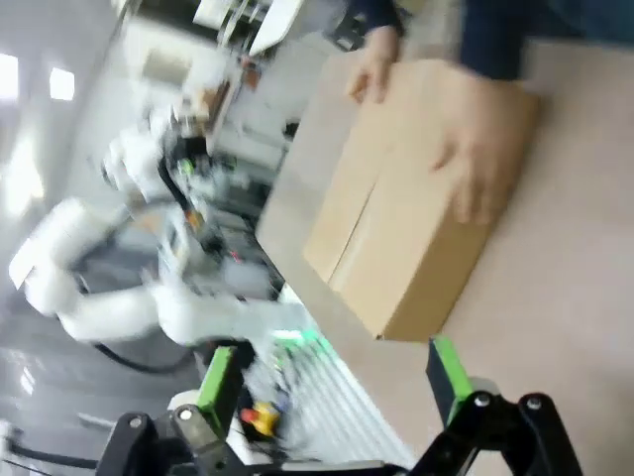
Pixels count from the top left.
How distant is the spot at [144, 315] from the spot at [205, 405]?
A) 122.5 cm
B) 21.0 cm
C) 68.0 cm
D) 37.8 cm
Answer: C) 68.0 cm
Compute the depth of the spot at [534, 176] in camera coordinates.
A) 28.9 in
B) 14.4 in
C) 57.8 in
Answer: B) 14.4 in
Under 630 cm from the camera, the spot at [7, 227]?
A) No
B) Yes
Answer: B) Yes
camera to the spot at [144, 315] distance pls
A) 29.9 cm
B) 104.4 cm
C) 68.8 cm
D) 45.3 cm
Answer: C) 68.8 cm
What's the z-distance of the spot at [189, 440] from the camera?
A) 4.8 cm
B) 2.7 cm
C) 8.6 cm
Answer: C) 8.6 cm
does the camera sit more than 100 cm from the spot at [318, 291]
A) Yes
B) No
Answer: B) No
